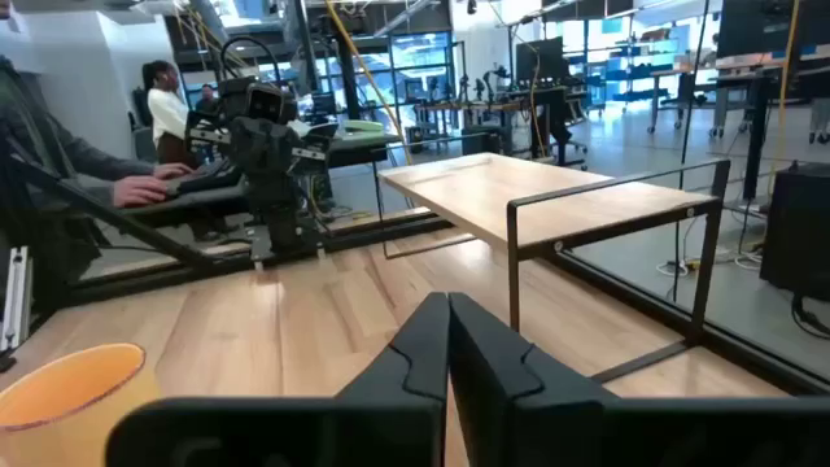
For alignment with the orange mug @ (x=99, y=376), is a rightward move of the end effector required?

no

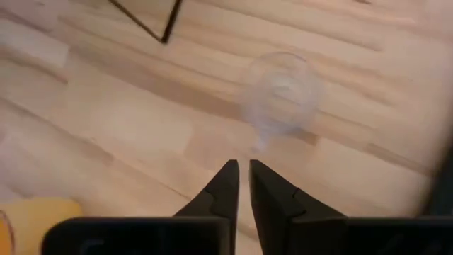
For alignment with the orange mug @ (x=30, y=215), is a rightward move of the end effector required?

no

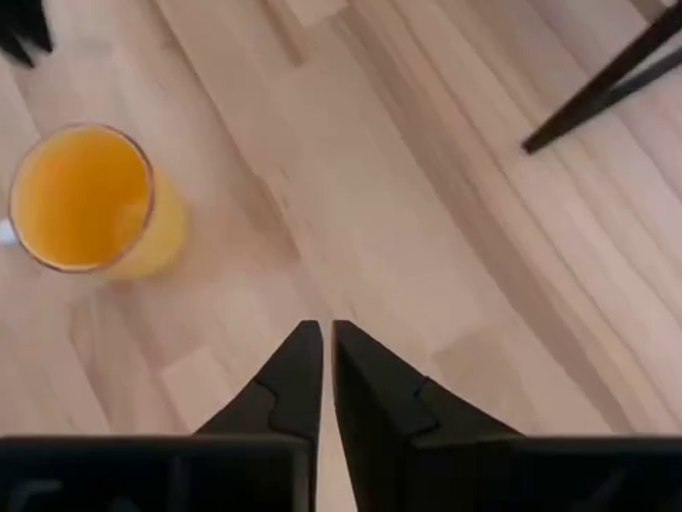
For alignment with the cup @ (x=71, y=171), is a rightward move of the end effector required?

no

